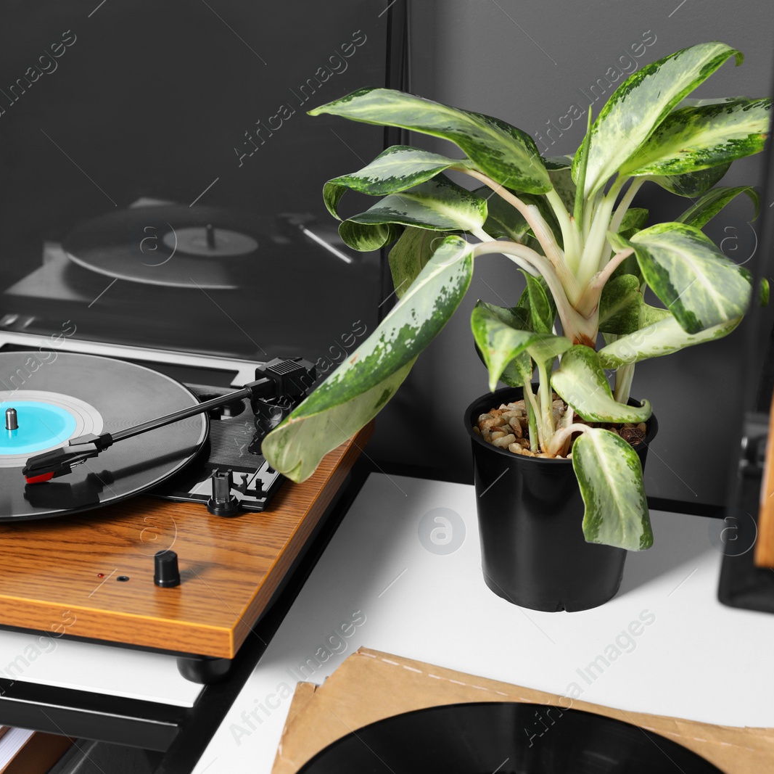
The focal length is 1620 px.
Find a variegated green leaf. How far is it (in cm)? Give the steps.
Location: (455, 128)
Opposite edges: (323, 104), (550, 181)
Apparent span = sqrt((550 - 323)**2 + (181 - 104)**2) = 240 px
Physical span ~ 15.6 cm
Depth = focal length * physical span / apparent span = 1620 * 15.6 / 240 = 105.3 cm
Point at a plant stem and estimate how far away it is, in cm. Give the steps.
Location: (534, 228)
Opposite edges: (476, 170), (579, 290)
Apparent span = sqrt((579 - 476)**2 + (290 - 170)**2) = 158 px
Physical span ~ 10.5 cm
Depth = focal length * physical span / apparent span = 1620 * 10.5 / 158 = 107.7 cm
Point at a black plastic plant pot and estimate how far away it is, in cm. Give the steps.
Location: (538, 524)
Opposite edges: (482, 397), (577, 608)
Apparent span = sqrt((577 - 482)**2 + (608 - 397)**2) = 231 px
Physical span ~ 16.3 cm
Depth = focal length * physical span / apparent span = 1620 * 16.3 / 231 = 114.3 cm
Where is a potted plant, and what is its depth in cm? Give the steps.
Location: (560, 302)
Opposite edges: (486, 576), (667, 56)
Apparent span = sqrt((667 - 486)**2 + (576 - 56)**2) = 551 px
Physical span ~ 36.4 cm
Depth = focal length * physical span / apparent span = 1620 * 36.4 / 551 = 107.0 cm
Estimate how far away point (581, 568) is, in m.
1.14
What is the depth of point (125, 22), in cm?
133.2
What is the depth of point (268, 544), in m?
1.10
